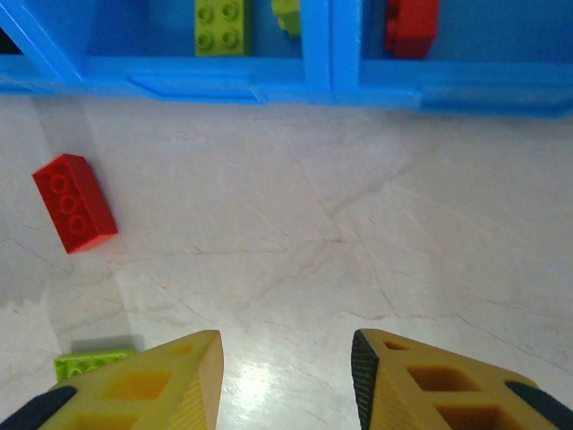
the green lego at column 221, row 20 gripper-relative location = 2 in left, 3 in up, 7 in forward
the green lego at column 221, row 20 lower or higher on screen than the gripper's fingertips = higher
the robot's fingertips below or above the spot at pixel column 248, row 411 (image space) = above
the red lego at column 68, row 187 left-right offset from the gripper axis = 6 in left
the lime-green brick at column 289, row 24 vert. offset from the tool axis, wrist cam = 3 in up
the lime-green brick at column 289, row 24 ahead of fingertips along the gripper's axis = 7 in
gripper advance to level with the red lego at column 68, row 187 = 6 in
